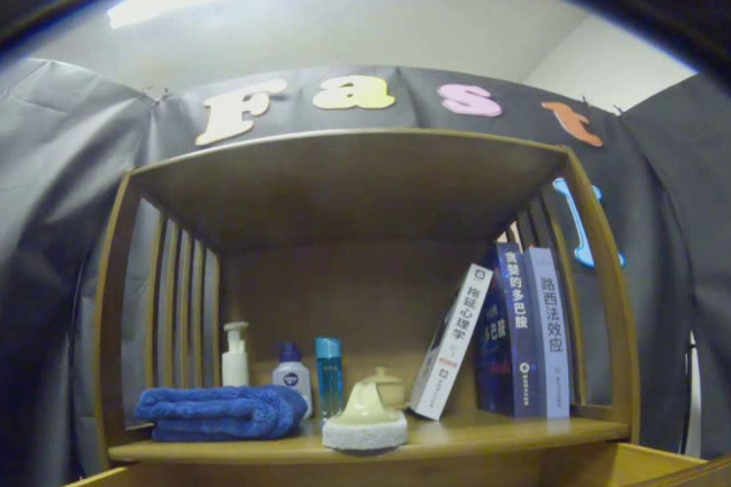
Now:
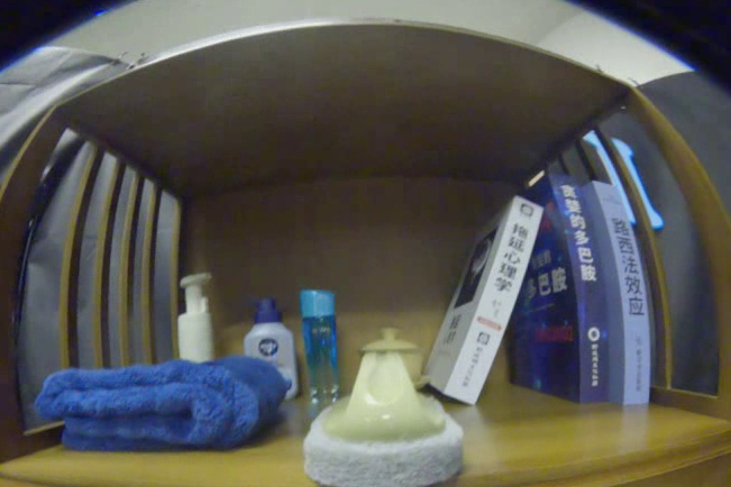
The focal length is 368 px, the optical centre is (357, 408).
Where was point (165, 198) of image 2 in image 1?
[209, 254]
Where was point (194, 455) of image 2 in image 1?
[251, 443]
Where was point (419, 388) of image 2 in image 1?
[401, 408]
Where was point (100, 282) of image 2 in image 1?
[170, 325]
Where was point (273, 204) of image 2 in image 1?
[293, 267]
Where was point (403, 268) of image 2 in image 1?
[393, 320]
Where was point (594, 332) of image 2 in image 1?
[525, 366]
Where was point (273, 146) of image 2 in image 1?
[295, 223]
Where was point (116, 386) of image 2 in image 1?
[200, 399]
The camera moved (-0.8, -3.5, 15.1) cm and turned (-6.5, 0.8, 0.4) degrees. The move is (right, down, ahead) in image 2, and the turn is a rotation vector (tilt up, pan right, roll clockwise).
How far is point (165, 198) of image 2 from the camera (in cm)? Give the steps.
Same point in image 1: (209, 254)
Lens distortion: too large to triangulate
Depth by eye ≈ 39.0 cm
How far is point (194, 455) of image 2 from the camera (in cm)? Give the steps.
Same point in image 1: (251, 443)
Lens distortion: too large to triangulate
Depth by eye ≈ 21.2 cm
